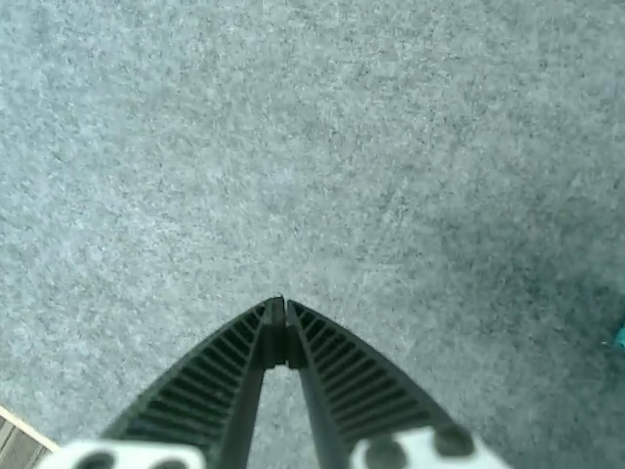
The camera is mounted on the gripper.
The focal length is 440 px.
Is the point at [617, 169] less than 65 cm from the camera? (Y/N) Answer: Y
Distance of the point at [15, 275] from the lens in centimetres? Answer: 29.5 cm
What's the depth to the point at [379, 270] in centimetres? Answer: 27.2 cm
